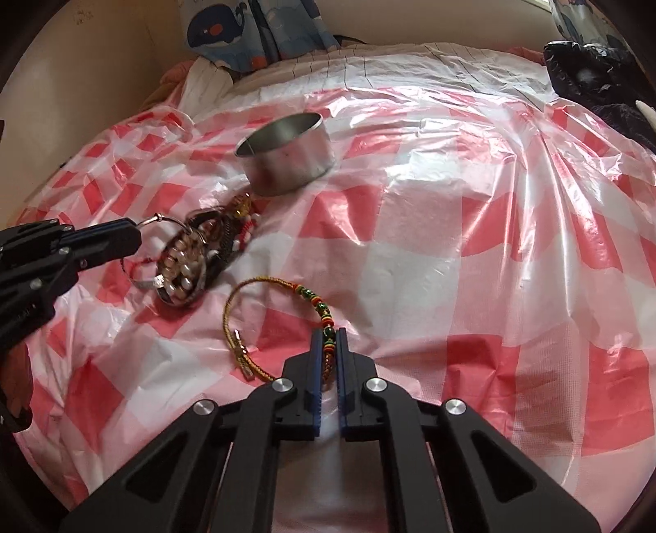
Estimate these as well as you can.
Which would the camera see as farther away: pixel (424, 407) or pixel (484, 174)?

Pixel (484, 174).

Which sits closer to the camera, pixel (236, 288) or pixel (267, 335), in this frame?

Pixel (267, 335).

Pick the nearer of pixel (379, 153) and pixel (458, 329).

Pixel (458, 329).

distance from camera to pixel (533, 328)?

87 mm.

